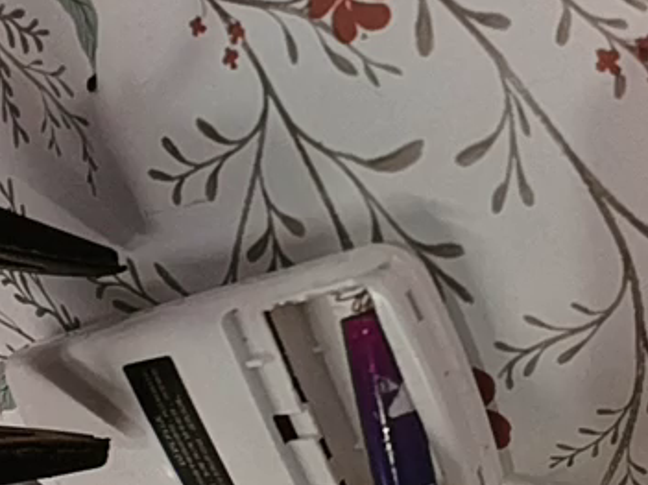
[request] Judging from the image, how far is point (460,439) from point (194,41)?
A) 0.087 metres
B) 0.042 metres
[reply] A
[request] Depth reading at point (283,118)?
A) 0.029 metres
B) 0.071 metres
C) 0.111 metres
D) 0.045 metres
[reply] C
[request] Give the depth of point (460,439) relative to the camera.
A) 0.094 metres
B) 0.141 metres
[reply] A
